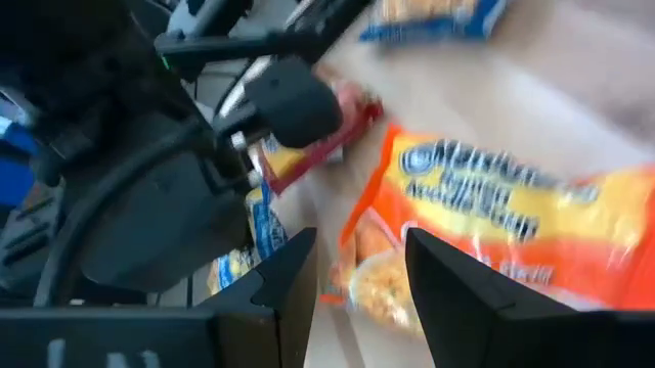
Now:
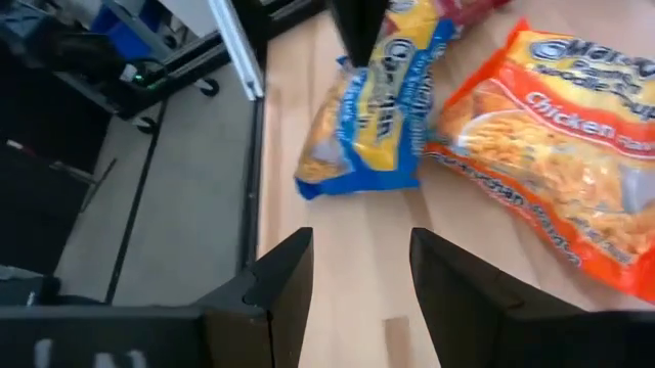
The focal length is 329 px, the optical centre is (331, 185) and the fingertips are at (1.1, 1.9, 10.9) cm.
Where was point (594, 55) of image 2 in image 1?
[458, 160]
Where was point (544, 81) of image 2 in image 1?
[416, 204]
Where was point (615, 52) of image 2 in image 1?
[477, 152]
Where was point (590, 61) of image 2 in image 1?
[454, 170]
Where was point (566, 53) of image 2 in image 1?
[433, 162]
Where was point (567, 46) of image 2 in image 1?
[434, 152]
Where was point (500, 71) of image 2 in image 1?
[378, 196]
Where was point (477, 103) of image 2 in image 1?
[359, 245]
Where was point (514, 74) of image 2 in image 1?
[389, 199]
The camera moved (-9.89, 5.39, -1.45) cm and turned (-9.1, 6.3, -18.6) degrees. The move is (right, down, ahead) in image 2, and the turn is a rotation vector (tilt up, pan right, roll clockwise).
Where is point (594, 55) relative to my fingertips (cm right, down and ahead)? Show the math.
Match in image 1: (458, 160)
Lens distortion: small
Without the rotation = (458, 160) rotated by (9.1, -6.3, 18.6) degrees = (430, 145)
Disparity in x = 430 - 594 = -164 px
Pixels from centre = 430 - 331 = 99 px
Depth = (focal length × move right - pixels from centre × move ahead) / disparity = (329 × (-9.89) - 99 × (-1.45)) / (-164) = (-3253.81 - (-143.55)) / (-164) = -3110.26 / (-164) = 19.0 cm
Right of the camera ≈ 15.4 cm
Down from the camera ≈ -7.6 cm
Offset = (right, down, depth) - fingertips = (15.4, -7.6, 19.0) - (1.1, 1.9, 10.9) = (14.3, -9.5, 8.1) cm
Between the fingers? no
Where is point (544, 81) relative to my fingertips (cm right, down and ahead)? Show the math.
Match in image 1: (416, 204)
Lens distortion: small
Without the rotation = (416, 204) rotated by (9.1, -6.3, 18.6) degrees = (377, 172)
Disparity in x = 377 - 544 = -167 px
Pixels from centre = 377 - 331 = 46 px
Depth = (focal length × move right - pixels from centre × move ahead) / disparity = (329 × (-9.89) - 46 × (-1.45)) / (-167) = (-3253.81 - (-66.7)) / (-167) = -3187.11 / (-167) = 19.1 cm
Right of the camera ≈ 12.6 cm
Down from the camera ≈ -6.1 cm
Offset = (right, down, depth) - fingertips = (12.6, -6.1, 19.1) - (1.1, 1.9, 10.9) = (11.5, -8.0, 8.2) cm
Between the fingers? no
